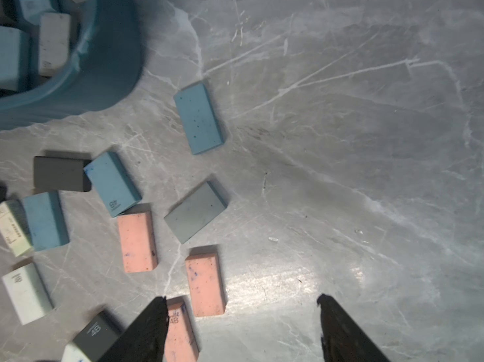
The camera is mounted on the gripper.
**Question:** down or up in the image to keep the gripper away from the grey-blue eraser near [203, 133]?
**Answer:** Down

**Question:** Would the gripper's fingertips be past the pink eraser near [139, 257] after a 0.04 meters push forward?
**Answer:** Nope

**Question:** If the grey-blue eraser near [203, 133] is your reference, is the pink eraser near [139, 257] up or down in this image?
**Answer:** Down

**Question:** If the gripper moves to the left, does it get farther from the pink eraser near [139, 257]?
**Answer:** Nope

**Question:** Gripper to the right of the grey-blue eraser near [203, 133]?
**Answer:** Yep

